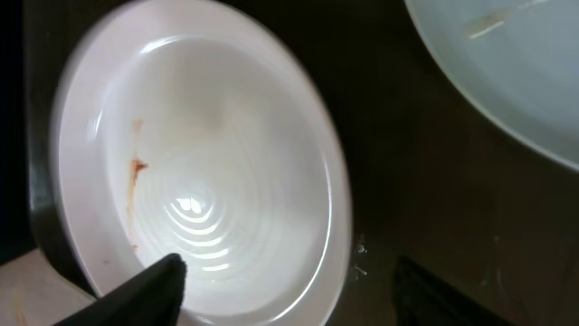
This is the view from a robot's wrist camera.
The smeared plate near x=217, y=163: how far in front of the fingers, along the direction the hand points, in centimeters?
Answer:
Roughly 7.2 cm ahead of the tips.
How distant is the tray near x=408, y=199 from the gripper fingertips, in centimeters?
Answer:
It's 6.1 cm.
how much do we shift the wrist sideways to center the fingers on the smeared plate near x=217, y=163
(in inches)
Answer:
About 1.5 in left, I think.
